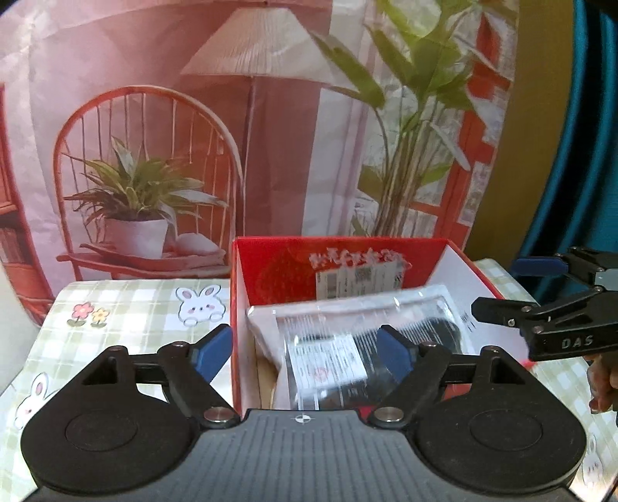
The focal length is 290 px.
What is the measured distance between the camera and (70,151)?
372 mm

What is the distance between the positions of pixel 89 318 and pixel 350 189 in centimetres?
48.3

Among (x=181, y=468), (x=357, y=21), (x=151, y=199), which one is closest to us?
(x=181, y=468)

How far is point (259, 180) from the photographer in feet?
1.546

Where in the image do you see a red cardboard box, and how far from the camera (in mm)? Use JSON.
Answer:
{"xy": [270, 267], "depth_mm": 342}

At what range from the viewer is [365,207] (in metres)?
0.522

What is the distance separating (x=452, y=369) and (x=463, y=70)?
519 millimetres

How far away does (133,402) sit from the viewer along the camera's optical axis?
5.5 cm

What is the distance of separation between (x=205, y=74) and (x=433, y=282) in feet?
1.530

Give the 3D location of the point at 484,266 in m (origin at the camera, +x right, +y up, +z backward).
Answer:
(0.398, -0.023, -0.554)

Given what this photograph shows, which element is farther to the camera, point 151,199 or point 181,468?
point 151,199

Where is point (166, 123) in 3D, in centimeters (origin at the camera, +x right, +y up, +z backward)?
(-22.7, 21.5, -39.1)

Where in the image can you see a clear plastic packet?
[347,340]

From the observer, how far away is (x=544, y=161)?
19.63 inches

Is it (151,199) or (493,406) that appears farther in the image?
(151,199)

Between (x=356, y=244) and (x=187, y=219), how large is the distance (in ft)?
1.038

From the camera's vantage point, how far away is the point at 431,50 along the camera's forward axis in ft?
1.198

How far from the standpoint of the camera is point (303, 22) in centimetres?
33.3

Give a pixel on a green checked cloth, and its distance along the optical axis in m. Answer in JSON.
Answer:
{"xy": [134, 309], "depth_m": 0.365}

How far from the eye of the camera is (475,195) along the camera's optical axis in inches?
20.64
